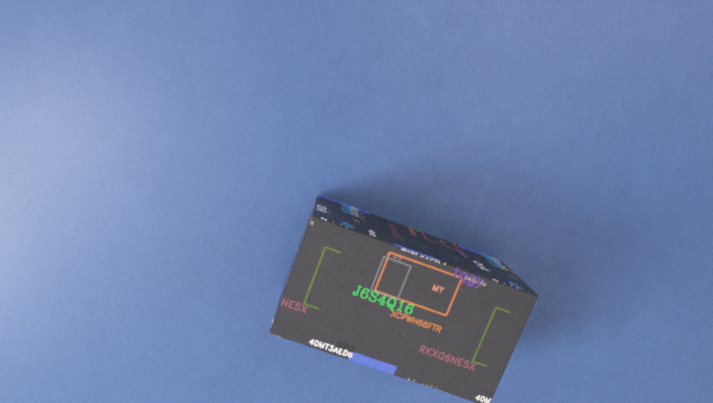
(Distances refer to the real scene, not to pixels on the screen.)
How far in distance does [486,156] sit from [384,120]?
0.064 m

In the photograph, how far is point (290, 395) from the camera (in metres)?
0.344

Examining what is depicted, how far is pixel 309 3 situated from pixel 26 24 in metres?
0.156

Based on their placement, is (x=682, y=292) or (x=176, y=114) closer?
(x=176, y=114)

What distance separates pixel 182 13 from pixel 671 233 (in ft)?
1.032

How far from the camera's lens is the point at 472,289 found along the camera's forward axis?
269 mm

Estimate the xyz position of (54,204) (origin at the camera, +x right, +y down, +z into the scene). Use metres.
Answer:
(-0.175, 0.002, 0.318)

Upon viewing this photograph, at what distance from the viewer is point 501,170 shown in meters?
0.324

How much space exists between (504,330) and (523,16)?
0.569ft

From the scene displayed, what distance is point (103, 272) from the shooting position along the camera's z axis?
0.326 m

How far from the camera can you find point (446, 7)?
0.307 metres

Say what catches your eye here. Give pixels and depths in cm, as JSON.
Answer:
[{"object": "box", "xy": [402, 301], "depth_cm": 26.8}]

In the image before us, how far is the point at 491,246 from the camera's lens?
33.1 cm

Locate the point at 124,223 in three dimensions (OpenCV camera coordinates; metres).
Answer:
(-0.136, 0.013, 0.322)

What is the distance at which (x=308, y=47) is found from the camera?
0.308 metres

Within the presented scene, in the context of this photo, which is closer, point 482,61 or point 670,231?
point 482,61

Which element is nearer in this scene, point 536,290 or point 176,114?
point 176,114

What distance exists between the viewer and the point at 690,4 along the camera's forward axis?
0.311 metres
